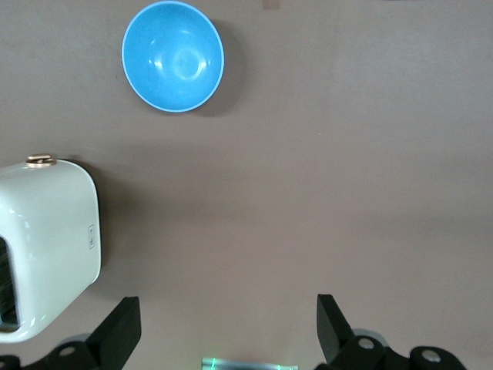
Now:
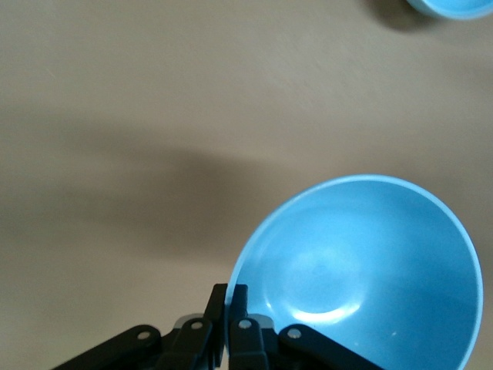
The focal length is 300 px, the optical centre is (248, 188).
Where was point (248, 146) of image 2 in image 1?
[457, 164]
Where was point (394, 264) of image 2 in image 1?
out of view
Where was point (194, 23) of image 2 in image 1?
[421, 83]
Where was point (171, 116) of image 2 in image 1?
[399, 149]
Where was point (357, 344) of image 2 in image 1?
out of view
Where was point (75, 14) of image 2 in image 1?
[339, 90]
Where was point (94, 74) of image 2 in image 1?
[348, 127]
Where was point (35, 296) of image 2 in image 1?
[290, 287]
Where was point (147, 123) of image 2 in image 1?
[382, 156]
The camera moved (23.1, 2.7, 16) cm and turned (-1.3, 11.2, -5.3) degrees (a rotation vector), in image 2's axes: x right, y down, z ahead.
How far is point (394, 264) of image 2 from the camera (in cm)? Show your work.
Match in image 1: out of view, so can't triangulate
Estimated depth ≈ 17.4 cm
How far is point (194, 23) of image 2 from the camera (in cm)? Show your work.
Match in image 1: (421, 83)
Lens distortion: small
With the camera's turn undone = (421, 83) rotated by (1.3, -11.2, 5.3) degrees = (359, 98)
Parallax in x = 359 - 194 = 165 px
Pixels from centre = 359 - 248 = 111 px
Depth = (focal length * move right - pixels from centre * move ahead) / parallax = (300 * 23.1 - 111 * 16) / 165 = (6930 - 1776) / 165 = 5154 / 165 = 31.2 cm
